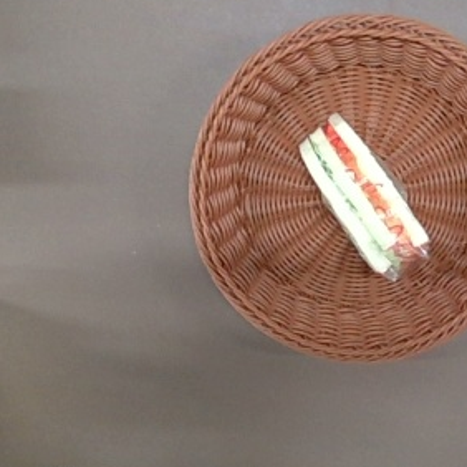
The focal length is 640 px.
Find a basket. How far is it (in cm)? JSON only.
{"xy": [419, 96], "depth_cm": 56.2}
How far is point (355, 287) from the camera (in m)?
0.606
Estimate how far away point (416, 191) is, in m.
0.582
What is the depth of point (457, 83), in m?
0.533
